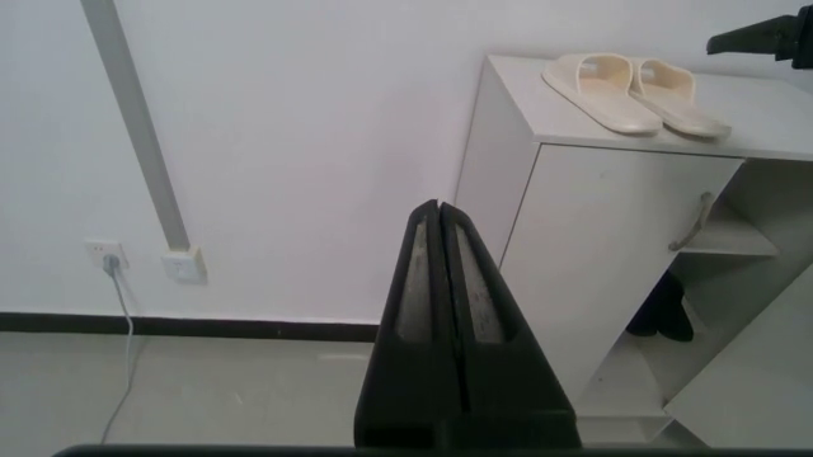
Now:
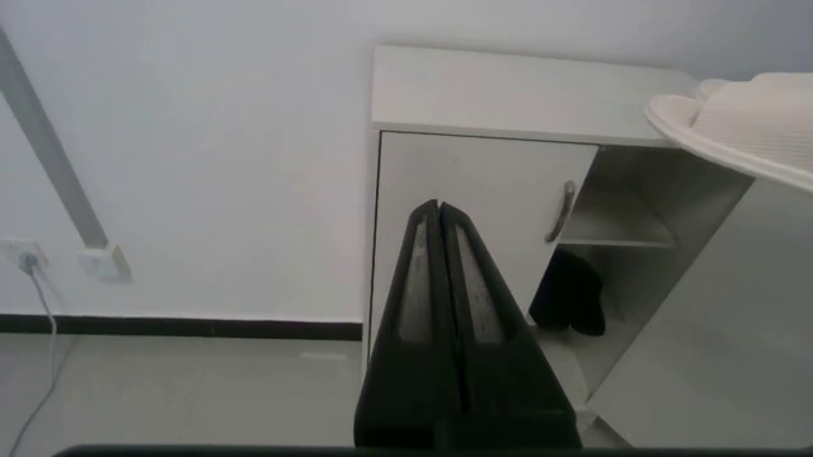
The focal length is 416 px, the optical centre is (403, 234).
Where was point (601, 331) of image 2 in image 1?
[690, 337]
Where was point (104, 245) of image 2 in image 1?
[187, 248]
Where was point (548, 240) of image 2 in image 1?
[672, 249]
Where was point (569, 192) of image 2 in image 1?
[706, 202]
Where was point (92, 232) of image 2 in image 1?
[176, 236]
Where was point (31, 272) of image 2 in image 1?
[112, 273]
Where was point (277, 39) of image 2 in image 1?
[389, 48]
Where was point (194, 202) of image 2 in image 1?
[283, 206]
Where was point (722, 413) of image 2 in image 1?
out of view
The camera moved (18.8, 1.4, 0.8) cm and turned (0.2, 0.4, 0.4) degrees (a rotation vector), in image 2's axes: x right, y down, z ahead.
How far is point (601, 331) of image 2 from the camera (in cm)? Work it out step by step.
Match in image 1: (690, 337)
Lens distortion: small
Corrected for the turn = (690, 337) rotated by (-0.2, -0.4, -0.4) degrees = (687, 336)
Disparity in x = 687 - 601 = 86 px
Pixels from centre = 687 - 403 = 284 px
Depth = (focal length * move right - pixels from centre * move ahead) / disparity = (416 * 18.8 - 284 * 0.8) / 86 = (7820.8 - 227.2) / 86 = 7593.6 / 86 = 88.3 cm
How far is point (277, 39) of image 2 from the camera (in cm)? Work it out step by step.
Match in image 1: (389, 48)
Lens distortion: small
Corrected for the turn = (389, 48) rotated by (-0.2, -0.4, -0.4) degrees = (385, 50)
Disparity in x = 385 - 277 = 108 px
Pixels from centre = 385 - 403 = -18 px
Depth = (focal length * move right - pixels from centre * move ahead) / disparity = (416 * 18.8 - (-18) * 0.8) / 108 = (7820.8 - (-14.4)) / 108 = 7835.2 / 108 = 72.5 cm
